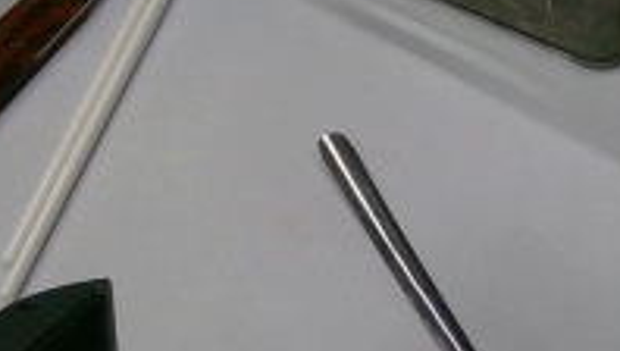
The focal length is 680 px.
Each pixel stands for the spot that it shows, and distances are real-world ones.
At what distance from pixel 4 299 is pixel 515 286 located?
14.2 centimetres

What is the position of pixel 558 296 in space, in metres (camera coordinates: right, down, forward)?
(0.061, 0.029, 0.159)

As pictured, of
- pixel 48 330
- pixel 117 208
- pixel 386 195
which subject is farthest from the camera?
pixel 117 208

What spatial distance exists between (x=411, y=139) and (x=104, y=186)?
0.329ft

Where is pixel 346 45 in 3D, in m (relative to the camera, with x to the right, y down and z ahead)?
(0.014, -0.048, 0.261)

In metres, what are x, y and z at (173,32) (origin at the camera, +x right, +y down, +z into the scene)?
(-0.055, -0.058, 0.294)

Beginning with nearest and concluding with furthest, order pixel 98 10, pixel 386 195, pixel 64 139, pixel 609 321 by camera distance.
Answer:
pixel 609 321
pixel 386 195
pixel 64 139
pixel 98 10

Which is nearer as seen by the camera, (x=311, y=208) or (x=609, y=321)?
(x=609, y=321)

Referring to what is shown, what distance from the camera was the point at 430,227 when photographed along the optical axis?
7.29 inches

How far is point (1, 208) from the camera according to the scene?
0.232 meters

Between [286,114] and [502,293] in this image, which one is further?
[286,114]

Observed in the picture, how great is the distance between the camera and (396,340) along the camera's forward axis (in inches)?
6.34

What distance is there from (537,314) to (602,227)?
0.109 feet

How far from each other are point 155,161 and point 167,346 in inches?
3.02

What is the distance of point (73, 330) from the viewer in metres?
0.081

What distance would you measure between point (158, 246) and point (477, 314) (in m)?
0.095

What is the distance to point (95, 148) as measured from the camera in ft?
0.806

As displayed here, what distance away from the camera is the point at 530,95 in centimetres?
21.7

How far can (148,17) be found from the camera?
1.005 feet

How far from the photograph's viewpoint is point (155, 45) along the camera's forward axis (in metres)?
0.291

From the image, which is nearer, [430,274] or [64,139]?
[430,274]

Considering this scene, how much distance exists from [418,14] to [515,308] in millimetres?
142

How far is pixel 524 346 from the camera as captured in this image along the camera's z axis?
0.497ft
